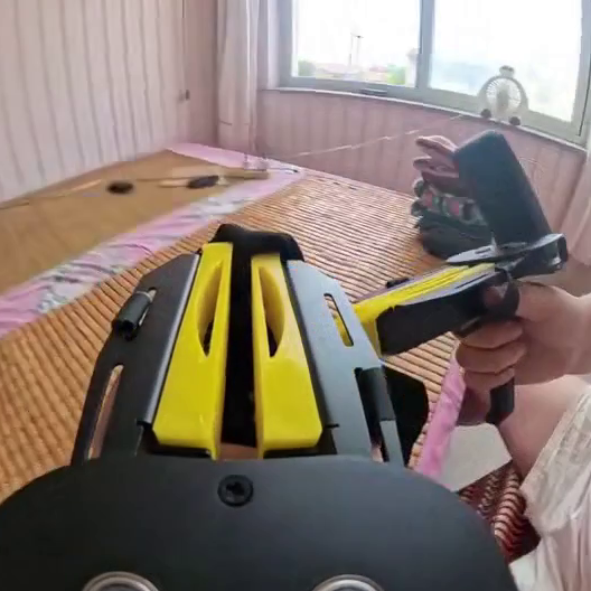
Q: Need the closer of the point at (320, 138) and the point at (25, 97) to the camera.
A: the point at (25, 97)
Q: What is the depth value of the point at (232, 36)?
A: 171 cm
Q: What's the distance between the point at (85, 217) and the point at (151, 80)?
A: 129 cm
